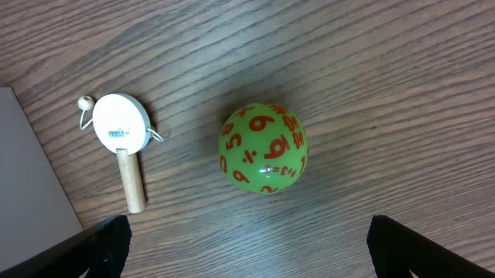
Operator: Which side of centre, left or right, is the only one the wooden handle at (128, 161) is absent from?
[1] right [2] left
Robot: 1
Operator: Which of the wooden handle at (128, 161) or the green numbered ball at (264, 139) does not have the other one to its right, from the camera's view?
[1] the green numbered ball [2] the wooden handle
Robot: 1
